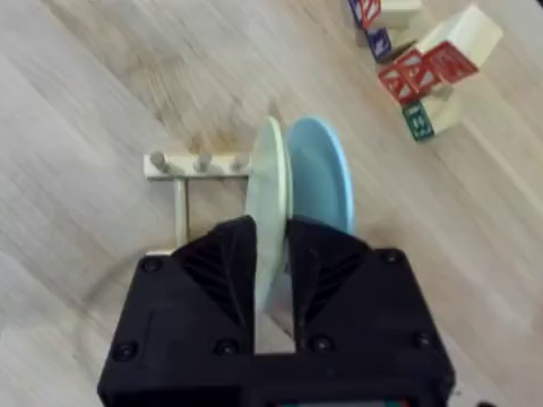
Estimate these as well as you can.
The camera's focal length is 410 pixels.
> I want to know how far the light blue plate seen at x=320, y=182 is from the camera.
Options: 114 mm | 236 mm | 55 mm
236 mm
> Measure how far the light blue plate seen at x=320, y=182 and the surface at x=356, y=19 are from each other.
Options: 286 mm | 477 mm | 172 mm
172 mm
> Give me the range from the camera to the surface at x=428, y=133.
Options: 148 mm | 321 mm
321 mm
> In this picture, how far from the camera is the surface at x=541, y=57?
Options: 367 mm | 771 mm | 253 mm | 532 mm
367 mm
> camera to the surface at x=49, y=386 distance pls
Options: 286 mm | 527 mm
286 mm
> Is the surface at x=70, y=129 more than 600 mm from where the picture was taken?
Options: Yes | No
No
